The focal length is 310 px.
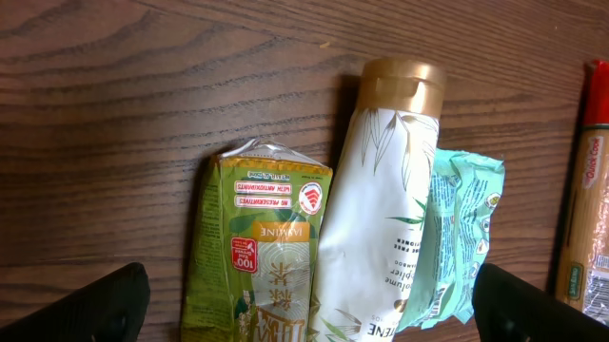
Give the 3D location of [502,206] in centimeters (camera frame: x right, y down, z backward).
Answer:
(17.3, 3.0, -27.0)

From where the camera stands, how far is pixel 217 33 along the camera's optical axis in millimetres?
164

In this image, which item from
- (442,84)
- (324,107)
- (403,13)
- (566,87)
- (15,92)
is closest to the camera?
(15,92)

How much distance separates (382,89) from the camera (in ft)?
0.538

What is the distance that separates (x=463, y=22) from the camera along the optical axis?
0.242 meters

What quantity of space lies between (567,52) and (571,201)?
0.149m

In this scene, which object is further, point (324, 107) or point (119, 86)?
point (324, 107)

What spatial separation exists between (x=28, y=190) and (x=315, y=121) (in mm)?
145

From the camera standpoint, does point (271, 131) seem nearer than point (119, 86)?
No

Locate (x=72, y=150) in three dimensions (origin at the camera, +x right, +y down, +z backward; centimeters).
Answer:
(-10.7, -1.0, -14.0)

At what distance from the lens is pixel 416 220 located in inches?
6.26

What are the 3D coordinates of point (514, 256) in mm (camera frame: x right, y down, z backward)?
(190, 78, -279)

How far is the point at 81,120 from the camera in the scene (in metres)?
0.141

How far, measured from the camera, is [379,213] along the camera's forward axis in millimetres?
162

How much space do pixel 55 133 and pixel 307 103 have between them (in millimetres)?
127

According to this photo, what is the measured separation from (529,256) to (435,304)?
0.522 feet

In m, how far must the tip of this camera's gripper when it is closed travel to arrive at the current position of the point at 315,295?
0.079

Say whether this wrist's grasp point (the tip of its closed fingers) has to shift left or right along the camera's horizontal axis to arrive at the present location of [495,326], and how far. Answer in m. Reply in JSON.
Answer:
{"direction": "right", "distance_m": 0.049}

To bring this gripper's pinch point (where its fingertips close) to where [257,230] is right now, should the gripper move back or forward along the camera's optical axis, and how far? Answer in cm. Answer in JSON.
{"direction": "forward", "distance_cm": 3.7}

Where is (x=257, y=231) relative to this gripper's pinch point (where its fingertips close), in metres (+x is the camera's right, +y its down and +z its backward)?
(-0.020, -0.008, -0.037)

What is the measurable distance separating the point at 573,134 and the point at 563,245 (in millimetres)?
114

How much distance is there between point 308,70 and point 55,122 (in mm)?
131

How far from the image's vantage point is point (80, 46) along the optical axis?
139 millimetres

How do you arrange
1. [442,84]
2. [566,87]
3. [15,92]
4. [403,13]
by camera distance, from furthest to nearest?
[566,87]
[403,13]
[442,84]
[15,92]

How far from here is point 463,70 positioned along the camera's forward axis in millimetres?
243

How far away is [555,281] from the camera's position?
30.7cm
